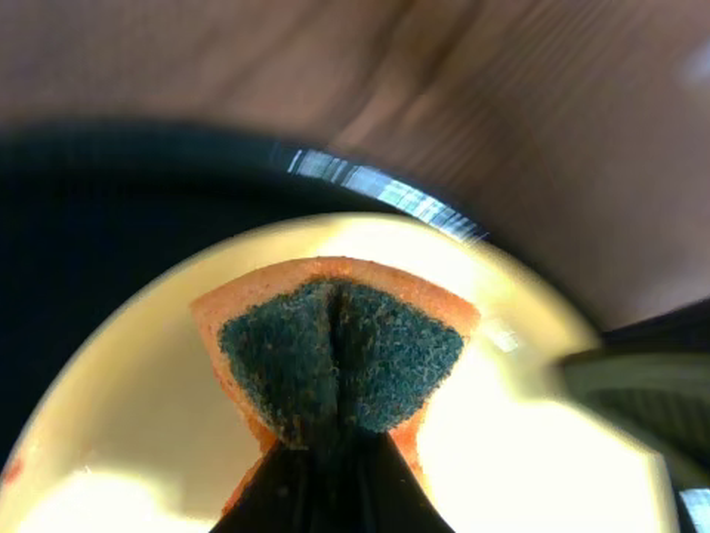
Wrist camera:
(1) What distance is there between point 275,64 and the sponge seen at 342,348?
Solution: 130 mm
(2) depth from camera for the sponge seen at 342,348
Solution: 82 mm
(3) If I'm looking through this camera, how far away is point 141,299?
Solution: 141 mm
(4) Work out how far point 275,64 is from the camera's viewpoint.
Solution: 174 mm
(5) how far away is point 280,487 from the camera in this shot
Solution: 63 mm
